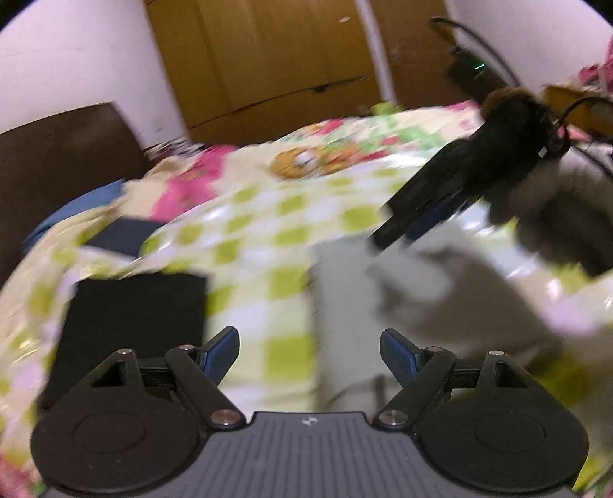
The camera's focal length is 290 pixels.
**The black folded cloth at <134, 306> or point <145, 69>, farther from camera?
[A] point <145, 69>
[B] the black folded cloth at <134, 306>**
A

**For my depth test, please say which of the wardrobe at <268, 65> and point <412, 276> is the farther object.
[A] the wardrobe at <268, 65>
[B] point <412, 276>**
A

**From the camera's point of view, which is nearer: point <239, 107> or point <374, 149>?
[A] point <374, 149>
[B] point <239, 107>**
A

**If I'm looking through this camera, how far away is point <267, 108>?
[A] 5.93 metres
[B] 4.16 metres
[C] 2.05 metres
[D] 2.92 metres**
C

